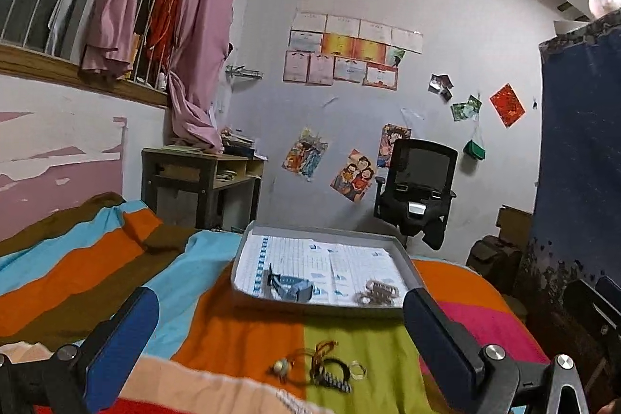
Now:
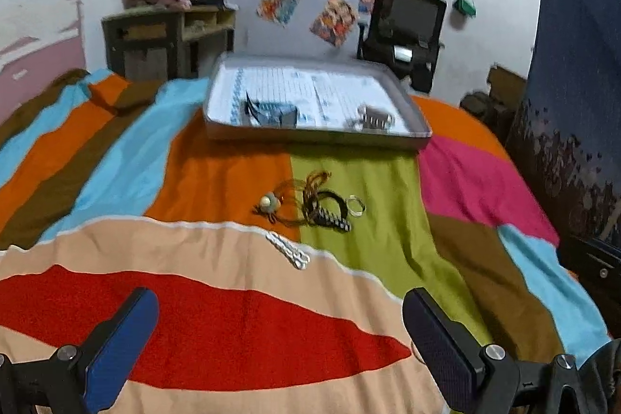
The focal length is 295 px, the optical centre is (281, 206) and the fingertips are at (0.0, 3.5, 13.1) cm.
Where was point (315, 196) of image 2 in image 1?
[322, 362]
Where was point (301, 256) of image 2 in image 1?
[305, 412]
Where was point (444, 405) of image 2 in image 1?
out of view
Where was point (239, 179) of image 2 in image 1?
[257, 343]
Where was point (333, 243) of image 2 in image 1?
[334, 402]
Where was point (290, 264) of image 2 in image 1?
out of view
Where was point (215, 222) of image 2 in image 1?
[234, 376]
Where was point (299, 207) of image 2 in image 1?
[307, 372]
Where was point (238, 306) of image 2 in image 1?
out of view
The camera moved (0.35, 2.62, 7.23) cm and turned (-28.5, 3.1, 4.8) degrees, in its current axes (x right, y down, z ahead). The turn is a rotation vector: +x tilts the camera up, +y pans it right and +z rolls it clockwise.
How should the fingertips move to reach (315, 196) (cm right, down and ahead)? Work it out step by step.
In image 1: (322, 362)
Lens distortion: too large to triangulate
Estimated depth: about 37.7 cm
Right of the camera: about 4.5 cm
Down from the camera: about -1.3 cm
Offset = (right, down, depth) - fingertips = (4.5, -1.3, 37.7) - (0.0, 3.5, 13.1) = (4.5, -4.8, 24.6) cm
Would the fingertips close on that exact spot? no
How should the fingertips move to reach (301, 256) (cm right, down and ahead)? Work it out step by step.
In image 1: (305, 412)
Lens distortion: too large to triangulate
Estimated depth: about 31.7 cm
Right of the camera = (x - centre x) * depth / focal length = (301 - 281) * 31.7 / 295 = 2.1 cm
Down from the camera = (y - centre y) * depth / focal length = (256 - 206) * 31.7 / 295 = 5.4 cm
Offset = (right, down, depth) - fingertips = (2.1, 5.4, 31.7) - (0.0, 3.5, 13.1) = (2.1, 1.9, 18.6) cm
Would the fingertips close on that exact spot? no
